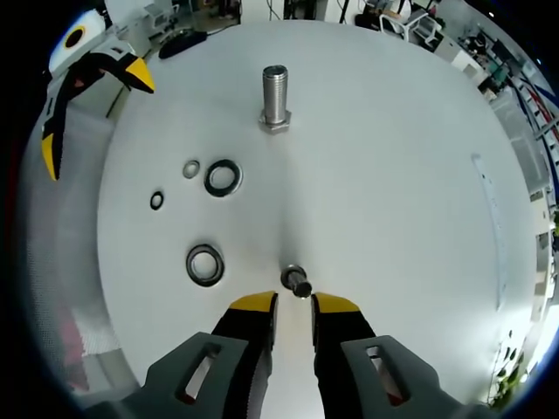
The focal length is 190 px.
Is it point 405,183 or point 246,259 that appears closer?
point 246,259

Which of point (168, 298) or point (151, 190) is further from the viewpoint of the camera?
point (151, 190)

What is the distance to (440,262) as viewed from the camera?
0.472 ft

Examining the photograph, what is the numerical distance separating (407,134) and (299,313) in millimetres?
232

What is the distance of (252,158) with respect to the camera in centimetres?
16.1

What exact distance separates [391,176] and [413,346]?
184mm

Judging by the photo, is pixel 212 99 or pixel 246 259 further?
pixel 212 99

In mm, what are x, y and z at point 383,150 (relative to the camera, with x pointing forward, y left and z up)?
(171, -102, 66)

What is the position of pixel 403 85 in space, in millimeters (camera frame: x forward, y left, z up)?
(212, -199, 216)

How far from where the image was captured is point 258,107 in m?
0.177

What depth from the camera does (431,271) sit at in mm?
142

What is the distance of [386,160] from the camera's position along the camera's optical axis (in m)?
0.168

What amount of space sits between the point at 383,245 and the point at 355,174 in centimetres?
7.0

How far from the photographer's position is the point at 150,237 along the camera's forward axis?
140 millimetres

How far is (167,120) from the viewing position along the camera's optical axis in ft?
0.567

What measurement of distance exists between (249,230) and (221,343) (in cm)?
9.8

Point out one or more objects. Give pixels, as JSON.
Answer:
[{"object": "small bolt", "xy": [297, 280]}]

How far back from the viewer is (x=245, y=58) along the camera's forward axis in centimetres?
20.6
